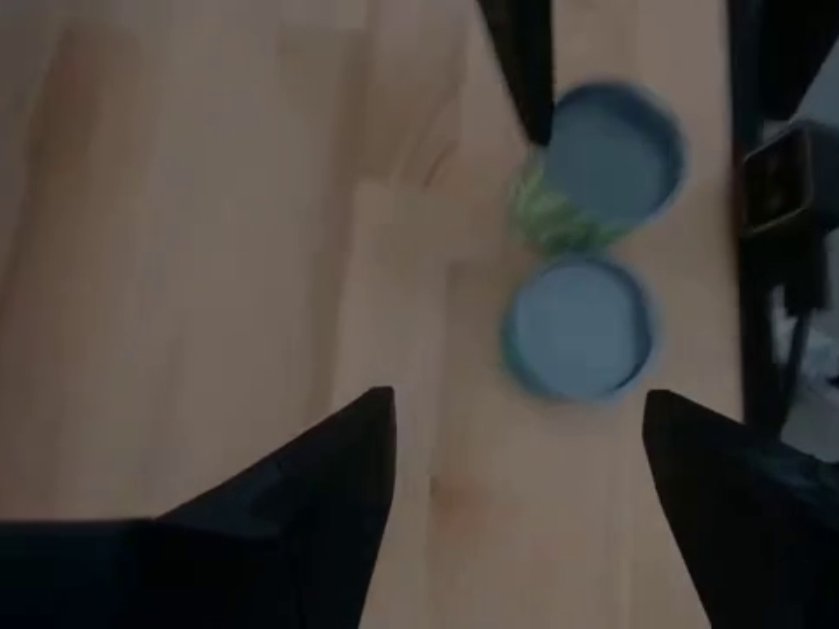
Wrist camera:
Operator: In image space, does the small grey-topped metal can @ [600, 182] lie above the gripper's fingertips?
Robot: Yes
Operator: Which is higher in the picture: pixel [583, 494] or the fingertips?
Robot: The fingertips
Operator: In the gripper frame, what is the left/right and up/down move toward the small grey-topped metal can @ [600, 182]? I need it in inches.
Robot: Right 1.5in and up 1.1in
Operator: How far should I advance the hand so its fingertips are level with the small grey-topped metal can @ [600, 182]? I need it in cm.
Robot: 13.9cm
